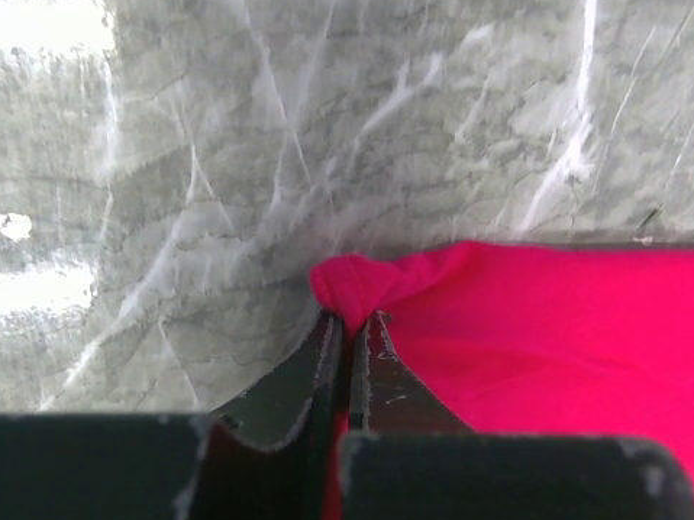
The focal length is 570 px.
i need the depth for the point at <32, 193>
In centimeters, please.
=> approx. 12.9 centimeters
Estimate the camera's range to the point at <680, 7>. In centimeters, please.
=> approx. 15.3 centimeters
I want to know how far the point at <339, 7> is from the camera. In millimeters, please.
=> approx. 131 millimeters
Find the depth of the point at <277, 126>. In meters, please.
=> approx. 0.137 meters
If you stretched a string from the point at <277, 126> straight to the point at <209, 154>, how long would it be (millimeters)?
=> approx. 17 millimeters
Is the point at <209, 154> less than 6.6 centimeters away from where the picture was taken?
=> no
